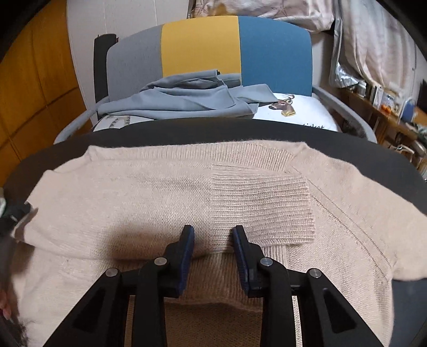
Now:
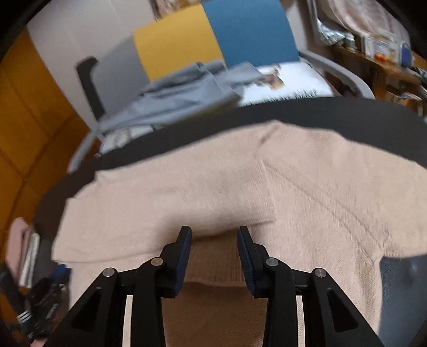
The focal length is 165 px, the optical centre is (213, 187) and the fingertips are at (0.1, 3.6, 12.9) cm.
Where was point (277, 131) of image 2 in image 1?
[305, 151]
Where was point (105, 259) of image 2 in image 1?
[82, 250]
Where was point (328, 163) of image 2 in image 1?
[349, 192]
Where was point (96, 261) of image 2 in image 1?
[68, 253]
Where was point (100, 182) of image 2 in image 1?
[91, 159]
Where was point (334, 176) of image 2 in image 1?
[354, 204]
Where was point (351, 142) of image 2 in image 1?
[364, 177]
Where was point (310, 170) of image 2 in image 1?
[335, 195]
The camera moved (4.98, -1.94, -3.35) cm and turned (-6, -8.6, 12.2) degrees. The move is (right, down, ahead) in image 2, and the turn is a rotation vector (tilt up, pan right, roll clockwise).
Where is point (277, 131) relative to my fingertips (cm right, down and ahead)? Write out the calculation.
Same point in image 1: (305, 151)
Lens distortion: too large to triangulate
Depth by eye ≈ 19.3 cm
Right of the camera ≈ 8.3 cm
Down from the camera ≈ -7.2 cm
From the fingertips = (right, down, depth) − fingertips = (8.3, -7.2, 19.3) − (0.1, 3.6, 12.9) = (8.2, -10.8, 6.4) cm
Is that point where the fingertips would close? no
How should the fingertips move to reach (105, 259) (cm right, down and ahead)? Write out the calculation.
Same point in image 1: (82, 250)
Lens distortion: too large to triangulate
Depth by eye ≈ 16.8 cm
Right of the camera ≈ -14.4 cm
Down from the camera ≈ 9.6 cm
From the fingertips = (right, down, depth) − fingertips = (-14.4, 9.6, 16.8) − (0.1, 3.6, 12.9) = (-14.5, 6.0, 3.9) cm
Is that point where the fingertips would close? no
